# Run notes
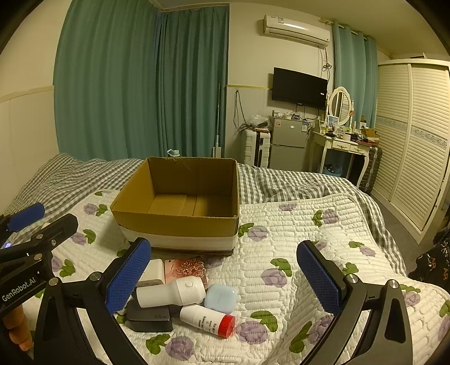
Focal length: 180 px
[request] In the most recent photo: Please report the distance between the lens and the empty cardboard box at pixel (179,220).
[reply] about 25.2 centimeters
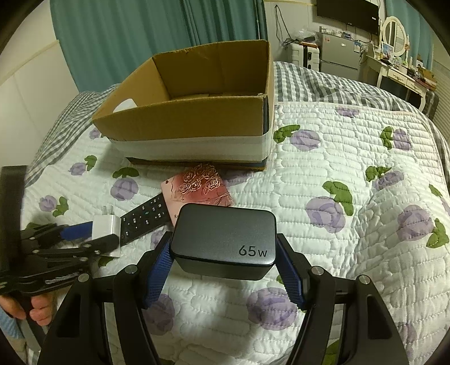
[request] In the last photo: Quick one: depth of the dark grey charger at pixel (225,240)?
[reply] about 9.6 centimeters
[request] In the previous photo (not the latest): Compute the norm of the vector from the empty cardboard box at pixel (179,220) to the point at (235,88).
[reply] about 212.9 centimeters
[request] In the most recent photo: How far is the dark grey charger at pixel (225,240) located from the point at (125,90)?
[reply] about 26.8 centimeters
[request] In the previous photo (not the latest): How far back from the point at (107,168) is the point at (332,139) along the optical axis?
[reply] about 105.4 centimeters
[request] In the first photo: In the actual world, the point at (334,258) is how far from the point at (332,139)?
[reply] about 182.7 centimeters
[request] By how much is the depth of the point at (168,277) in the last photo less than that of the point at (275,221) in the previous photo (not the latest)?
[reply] 23.2 centimeters
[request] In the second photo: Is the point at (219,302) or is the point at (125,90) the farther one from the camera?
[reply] the point at (125,90)
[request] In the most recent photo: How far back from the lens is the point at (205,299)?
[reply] about 13.6 centimeters
